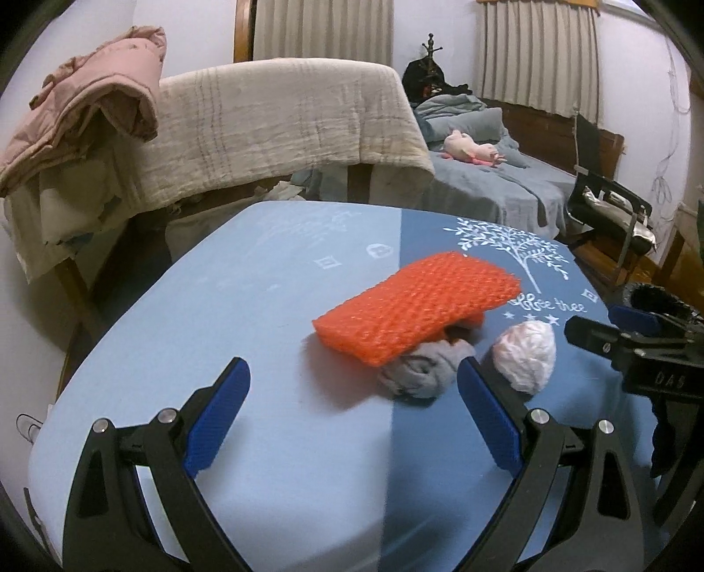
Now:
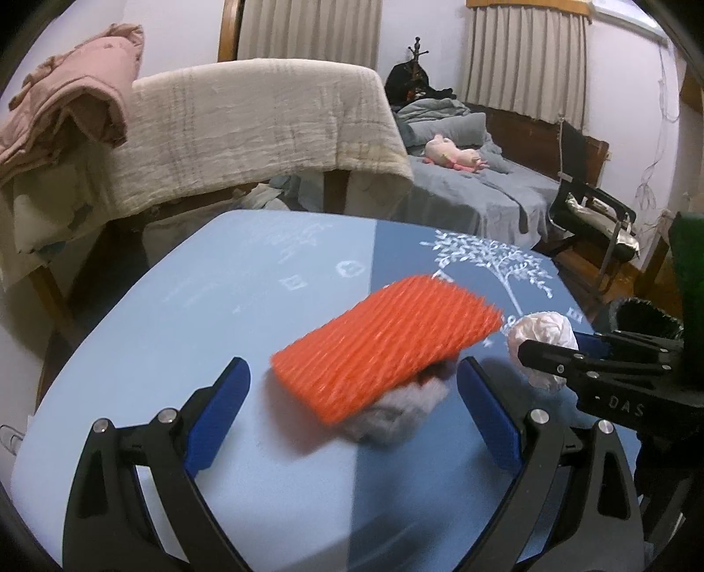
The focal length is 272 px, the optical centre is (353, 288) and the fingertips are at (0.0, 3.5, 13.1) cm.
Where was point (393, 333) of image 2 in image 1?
[425, 294]
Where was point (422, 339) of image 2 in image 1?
[451, 297]
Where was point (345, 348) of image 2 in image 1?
[384, 305]
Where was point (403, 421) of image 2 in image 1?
[436, 373]
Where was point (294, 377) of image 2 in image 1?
[339, 330]
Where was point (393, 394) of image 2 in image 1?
[427, 346]
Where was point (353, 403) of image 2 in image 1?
[396, 346]
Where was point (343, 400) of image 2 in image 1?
[388, 344]
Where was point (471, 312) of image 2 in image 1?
[494, 279]
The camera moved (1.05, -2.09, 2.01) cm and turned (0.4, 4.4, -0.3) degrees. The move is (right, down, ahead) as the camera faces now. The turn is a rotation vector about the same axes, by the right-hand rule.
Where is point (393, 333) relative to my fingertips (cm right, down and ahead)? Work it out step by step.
Same point in image 1: (425, 294)
Lens distortion: small
With the camera's turn undone = (425, 294) rotated by (-0.4, -4.4, 0.3) degrees = (403, 296)
Parallax in y = 296 - 333 = -37 px
Pixels from centre = 296 - 288 = 8 px
Depth = (focal length * move down - pixels from centre * move ahead) / parallax = (272 * (-2.09) - 8 * 2.01) / (-37) = (-568.48 - 16.08) / (-37) = -584.56 / (-37) = 15.8 cm
Right of the camera = (x - centre x) * depth / focal length = (393 - 353) * 15.8 / 272 = 2.3 cm
Down from the camera = (y - centre y) * depth / focal length = (333 - 288) * 15.8 / 272 = 2.6 cm
From the fingertips = (right, down, depth) - fingertips = (2.3, 2.6, 15.8) - (0.0, 3.5, 13.1) = (2.3, -0.9, 2.7) cm
If I closed now, would that point be between the fingertips? no
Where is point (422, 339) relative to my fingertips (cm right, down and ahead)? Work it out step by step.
Same point in image 1: (451, 297)
Lens distortion: small
With the camera's turn undone = (451, 297) rotated by (-0.4, -4.4, 0.3) degrees = (428, 299)
Parallax in y = 299 - 339 = -40 px
Pixels from centre = 299 - 288 = 11 px
Depth = (focal length * move down - pixels from centre * move ahead) / parallax = (272 * (-2.09) - 11 * 2.01) / (-40) = (-568.48 - 22.11) / (-40) = -590.59 / (-40) = 14.8 cm
Right of the camera = (x - centre x) * depth / focal length = (422 - 353) * 14.8 / 272 = 3.8 cm
Down from the camera = (y - centre y) * depth / focal length = (339 - 288) * 14.8 / 272 = 2.8 cm
From the fingertips = (right, down, depth) - fingertips = (3.8, 2.8, 14.8) - (0.0, 3.5, 13.1) = (3.8, -0.7, 1.7) cm
If I closed now, would that point be between the fingertips? no
